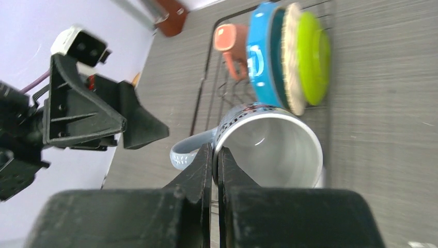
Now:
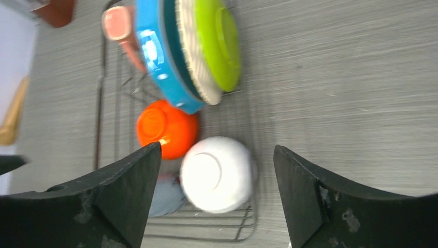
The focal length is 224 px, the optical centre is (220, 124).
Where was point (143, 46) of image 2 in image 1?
[249, 58]
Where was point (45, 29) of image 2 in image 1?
[159, 38]
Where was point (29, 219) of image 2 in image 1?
on the gripper
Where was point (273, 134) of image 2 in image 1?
[351, 153]
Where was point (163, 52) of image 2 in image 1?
[264, 64]
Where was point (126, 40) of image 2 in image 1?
[229, 51]
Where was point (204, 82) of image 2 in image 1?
[294, 94]
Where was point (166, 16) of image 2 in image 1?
[272, 35]
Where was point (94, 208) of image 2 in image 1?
on the gripper
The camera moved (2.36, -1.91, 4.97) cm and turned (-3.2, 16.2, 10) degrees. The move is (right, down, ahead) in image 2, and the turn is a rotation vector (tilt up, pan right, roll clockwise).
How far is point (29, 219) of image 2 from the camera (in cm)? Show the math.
In image 1: it moves with the camera, so can't triangulate
Depth ≈ 5.0 cm
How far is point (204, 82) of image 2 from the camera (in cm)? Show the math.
In image 1: (294, 94)
Lens distortion: small
Without the rotation = (294, 94) rotated by (3.2, -16.2, -10) degrees = (222, 76)
Parallax in x = 222 − 204 = 18 px
Pixels from centre = 222 − 220 = 2 px
Depth = (focal length × move right − pixels from centre × move ahead) / parallax = (224 × 2.36 − 2 × 4.97) / 18 = (528.64 − 9.94) / 18 = 518.7 / 18 = 28.8 cm
